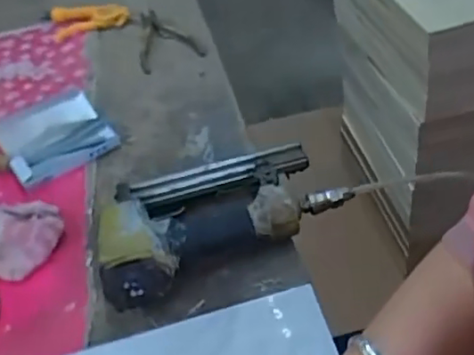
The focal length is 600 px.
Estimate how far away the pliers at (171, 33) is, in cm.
91.2
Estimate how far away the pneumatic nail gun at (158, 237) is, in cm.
61.4
